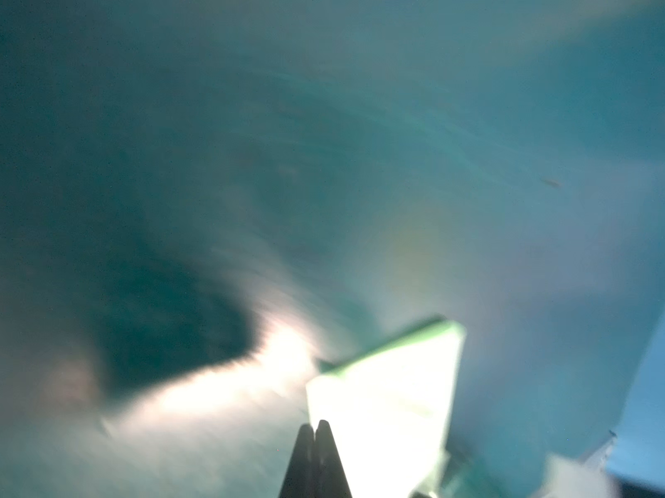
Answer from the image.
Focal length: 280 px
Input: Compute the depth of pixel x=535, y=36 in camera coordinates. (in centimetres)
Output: 15
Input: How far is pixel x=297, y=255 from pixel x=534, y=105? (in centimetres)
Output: 16
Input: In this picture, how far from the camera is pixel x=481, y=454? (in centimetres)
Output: 26
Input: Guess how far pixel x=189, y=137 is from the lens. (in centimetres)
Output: 8
